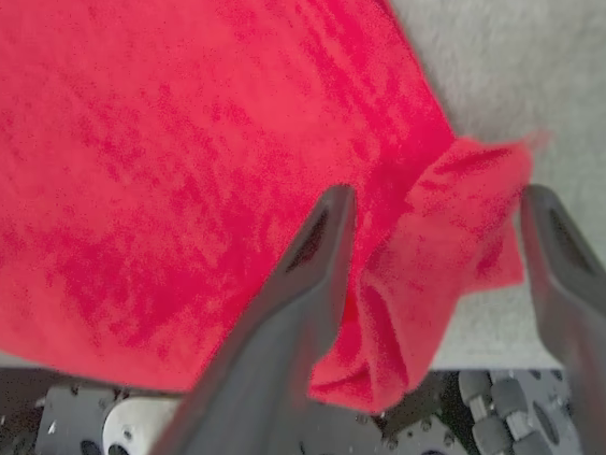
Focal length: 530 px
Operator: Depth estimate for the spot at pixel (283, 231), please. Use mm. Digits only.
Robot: 136
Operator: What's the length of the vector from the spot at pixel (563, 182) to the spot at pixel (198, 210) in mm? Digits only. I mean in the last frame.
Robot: 93
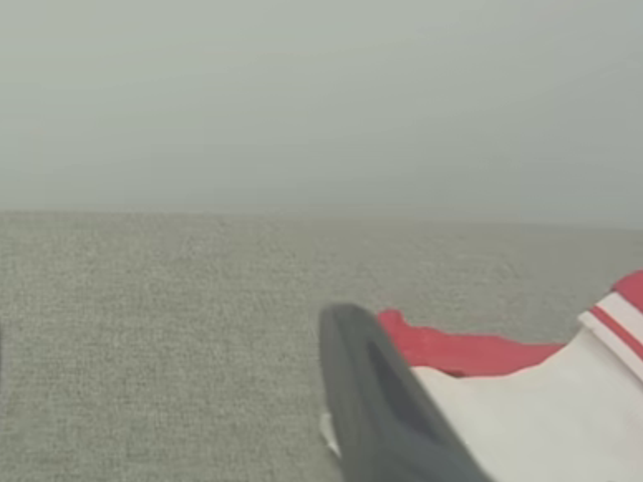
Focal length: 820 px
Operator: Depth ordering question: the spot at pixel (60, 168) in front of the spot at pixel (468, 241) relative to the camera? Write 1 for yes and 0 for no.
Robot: 0
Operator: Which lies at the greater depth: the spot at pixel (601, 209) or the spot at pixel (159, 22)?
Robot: spot at pixel (601, 209)
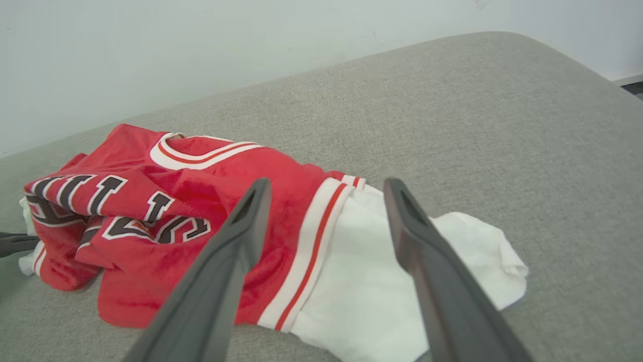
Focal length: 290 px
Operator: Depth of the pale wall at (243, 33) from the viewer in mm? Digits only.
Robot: 515
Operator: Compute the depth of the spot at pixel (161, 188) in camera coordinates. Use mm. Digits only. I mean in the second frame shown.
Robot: 571
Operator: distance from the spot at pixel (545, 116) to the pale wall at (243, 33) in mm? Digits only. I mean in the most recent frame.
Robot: 492
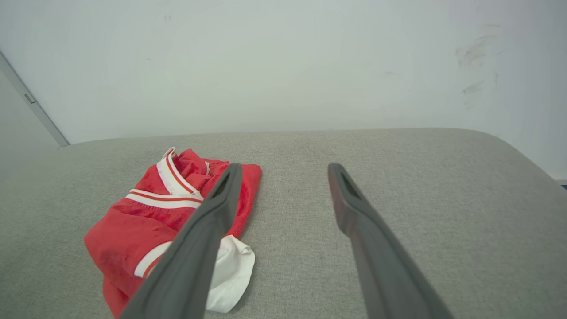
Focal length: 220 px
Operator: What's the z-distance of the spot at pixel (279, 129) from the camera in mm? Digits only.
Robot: 664
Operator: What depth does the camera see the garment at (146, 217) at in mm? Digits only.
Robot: 218
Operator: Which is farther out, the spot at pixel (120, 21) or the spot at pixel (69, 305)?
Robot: spot at pixel (120, 21)
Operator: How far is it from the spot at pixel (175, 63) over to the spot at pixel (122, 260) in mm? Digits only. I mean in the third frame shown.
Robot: 501
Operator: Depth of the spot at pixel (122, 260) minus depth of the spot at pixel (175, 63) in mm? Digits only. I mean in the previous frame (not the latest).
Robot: -381
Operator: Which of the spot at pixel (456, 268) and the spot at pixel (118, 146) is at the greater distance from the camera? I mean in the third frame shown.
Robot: spot at pixel (118, 146)
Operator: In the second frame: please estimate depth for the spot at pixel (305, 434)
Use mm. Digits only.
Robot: 265
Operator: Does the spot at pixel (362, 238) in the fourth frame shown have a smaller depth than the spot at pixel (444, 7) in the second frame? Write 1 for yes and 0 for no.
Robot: 1
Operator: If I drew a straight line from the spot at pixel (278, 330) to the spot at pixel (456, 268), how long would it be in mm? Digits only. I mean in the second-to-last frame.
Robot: 122
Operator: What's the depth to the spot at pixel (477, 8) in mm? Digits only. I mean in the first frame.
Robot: 103
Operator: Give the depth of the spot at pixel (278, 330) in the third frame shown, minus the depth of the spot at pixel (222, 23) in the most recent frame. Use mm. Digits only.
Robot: -366
